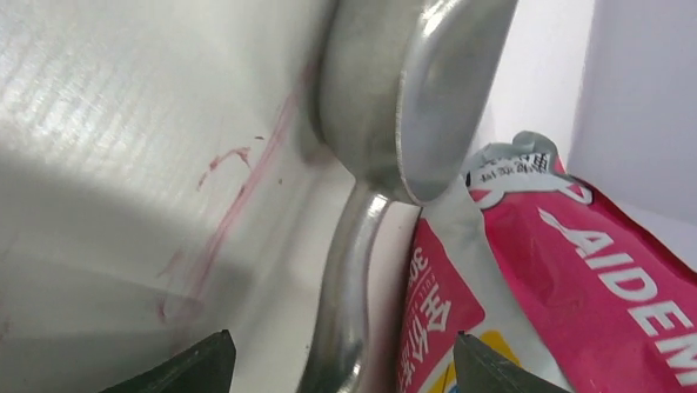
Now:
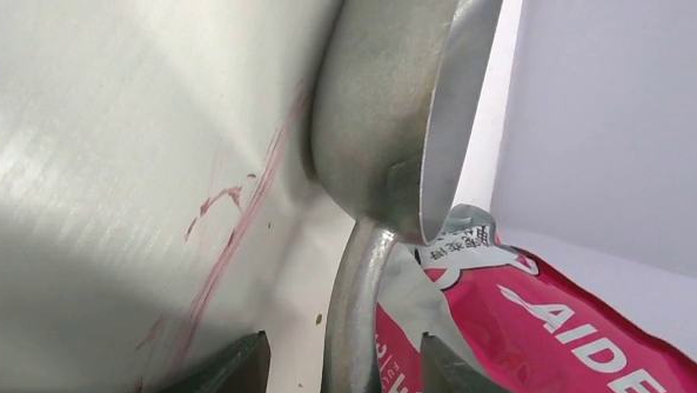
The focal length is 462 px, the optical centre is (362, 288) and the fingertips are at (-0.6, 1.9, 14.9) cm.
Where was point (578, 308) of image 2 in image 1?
[619, 238]
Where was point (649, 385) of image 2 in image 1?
[674, 317]
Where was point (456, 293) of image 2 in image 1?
[495, 214]
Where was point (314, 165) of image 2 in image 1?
[321, 130]
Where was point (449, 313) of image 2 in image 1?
[484, 232]
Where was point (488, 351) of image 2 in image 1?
[516, 270]
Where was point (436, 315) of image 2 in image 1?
[473, 233]
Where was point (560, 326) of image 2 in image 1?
[593, 252]
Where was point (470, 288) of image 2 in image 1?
[509, 210]
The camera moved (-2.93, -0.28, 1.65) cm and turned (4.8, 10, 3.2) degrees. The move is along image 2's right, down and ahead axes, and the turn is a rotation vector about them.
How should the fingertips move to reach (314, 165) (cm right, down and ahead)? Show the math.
In image 1: (321, 130)
Lens distortion: small
With the camera's turn undone = (321, 130) rotated by (-4.8, -10, -3.2) degrees = (232, 173)
Parallax in x = 232 - 314 = -82 px
Pixels from centre = 232 - 362 = -130 px
Depth = (focal length * move right - pixels from centre * move ahead) / parallax = (462 * (-2.93) - (-130) * 1.65) / (-82) = (-1353.66 - (-214.5)) / (-82) = -1139.16 / (-82) = 13.9 cm
Right of the camera = (x - centre x) * depth / focal length = (314 - 362) * 13.9 / 462 = -1.4 cm
Down from the camera = (y - centre y) * depth / focal length = (165 - 288) * 13.9 / 462 = -3.7 cm
Offset = (right, down, depth) - fingertips = (-1.4, -3.7, 13.9) - (-0.6, 1.9, 14.9) = (-0.8, -5.6, -1.0) cm
Would closing now pinch that exact spot? no
